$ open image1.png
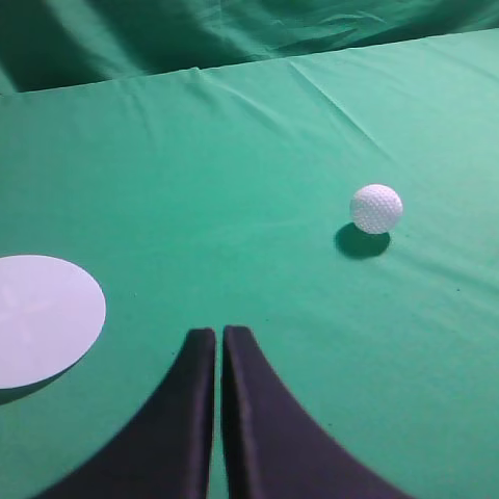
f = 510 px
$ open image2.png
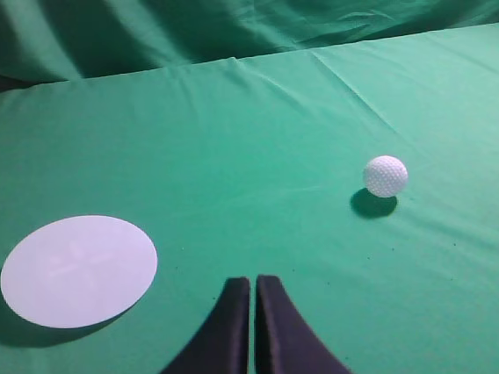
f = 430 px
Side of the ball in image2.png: right.
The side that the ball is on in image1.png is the right.
